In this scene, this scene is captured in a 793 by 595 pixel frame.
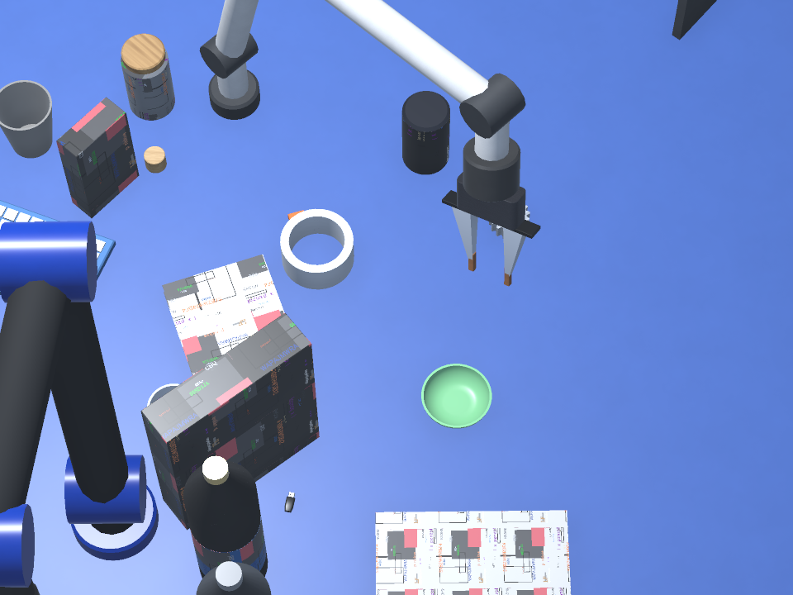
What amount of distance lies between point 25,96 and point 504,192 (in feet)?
2.489

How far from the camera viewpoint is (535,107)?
3.178 meters

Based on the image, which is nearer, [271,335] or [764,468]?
[271,335]

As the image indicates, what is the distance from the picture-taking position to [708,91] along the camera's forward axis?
3190 mm

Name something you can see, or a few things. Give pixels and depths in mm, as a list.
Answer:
- jar (147, 77): 3068 mm
- box (98, 157): 3000 mm

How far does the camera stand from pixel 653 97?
125.38 inches

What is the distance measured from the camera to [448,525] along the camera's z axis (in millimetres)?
2848

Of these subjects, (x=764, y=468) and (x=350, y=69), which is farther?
(x=350, y=69)

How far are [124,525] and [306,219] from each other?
1.649ft

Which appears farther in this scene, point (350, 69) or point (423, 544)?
point (350, 69)

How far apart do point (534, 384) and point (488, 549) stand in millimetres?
257

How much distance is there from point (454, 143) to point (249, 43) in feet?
1.073

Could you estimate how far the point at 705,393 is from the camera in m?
2.966

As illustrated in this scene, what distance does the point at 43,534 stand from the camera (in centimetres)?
287.7

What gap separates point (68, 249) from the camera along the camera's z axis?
2304mm

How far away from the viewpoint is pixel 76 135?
9.731 ft

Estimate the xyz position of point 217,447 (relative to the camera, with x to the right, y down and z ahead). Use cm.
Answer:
(-22.0, 18.5, 274.3)

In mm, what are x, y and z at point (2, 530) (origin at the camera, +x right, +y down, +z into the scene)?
(-399, 235, 2250)
